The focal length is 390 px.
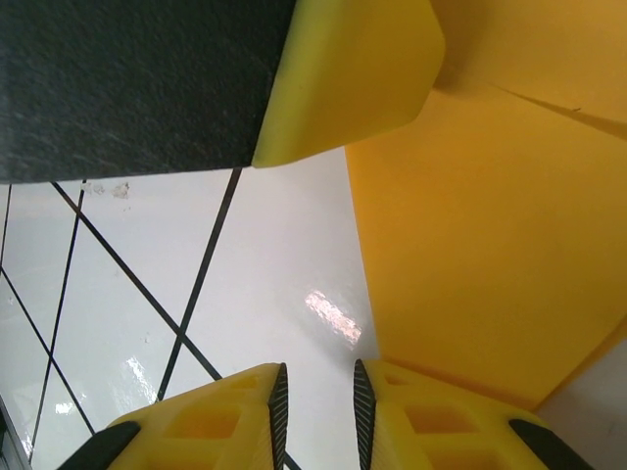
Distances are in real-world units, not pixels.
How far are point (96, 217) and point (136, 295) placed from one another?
49mm

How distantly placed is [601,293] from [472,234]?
0.082 feet

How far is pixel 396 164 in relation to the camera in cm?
9.3

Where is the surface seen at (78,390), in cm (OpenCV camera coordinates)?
(-13.0, 8.4, 21.2)

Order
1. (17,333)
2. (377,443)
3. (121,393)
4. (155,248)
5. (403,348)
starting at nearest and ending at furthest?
(377,443) < (403,348) < (155,248) < (121,393) < (17,333)

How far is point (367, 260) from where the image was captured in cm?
10.0

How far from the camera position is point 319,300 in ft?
0.360

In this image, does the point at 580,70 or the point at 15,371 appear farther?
the point at 15,371

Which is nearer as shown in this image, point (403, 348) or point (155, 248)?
point (403, 348)

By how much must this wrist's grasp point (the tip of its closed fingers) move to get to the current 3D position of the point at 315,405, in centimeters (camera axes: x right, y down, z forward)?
(-0.1, 1.4, 2.0)

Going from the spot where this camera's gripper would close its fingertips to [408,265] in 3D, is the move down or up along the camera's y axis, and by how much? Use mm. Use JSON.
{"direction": "up", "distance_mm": 28}

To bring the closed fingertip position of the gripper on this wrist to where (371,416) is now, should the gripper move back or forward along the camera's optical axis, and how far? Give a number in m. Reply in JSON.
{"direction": "back", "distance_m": 0.018}

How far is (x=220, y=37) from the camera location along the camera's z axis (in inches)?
1.72

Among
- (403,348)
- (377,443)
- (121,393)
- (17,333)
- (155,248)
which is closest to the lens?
(377,443)

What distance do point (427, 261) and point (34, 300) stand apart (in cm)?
25.9

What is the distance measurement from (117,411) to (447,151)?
19.1cm

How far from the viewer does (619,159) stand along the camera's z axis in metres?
0.068

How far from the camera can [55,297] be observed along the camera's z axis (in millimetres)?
225

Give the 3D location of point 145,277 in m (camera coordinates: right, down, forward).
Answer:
(-0.071, 0.016, 0.164)

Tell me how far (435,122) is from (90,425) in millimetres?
229

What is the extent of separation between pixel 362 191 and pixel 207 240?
0.065 meters

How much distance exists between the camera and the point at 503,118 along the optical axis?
7.9 centimetres

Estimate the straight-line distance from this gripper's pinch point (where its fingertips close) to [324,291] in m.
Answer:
0.025

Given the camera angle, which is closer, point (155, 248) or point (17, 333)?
point (155, 248)

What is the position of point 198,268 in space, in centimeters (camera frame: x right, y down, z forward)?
(-4.2, 1.1, 14.2)

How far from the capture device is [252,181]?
0.123m

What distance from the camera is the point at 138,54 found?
43 millimetres
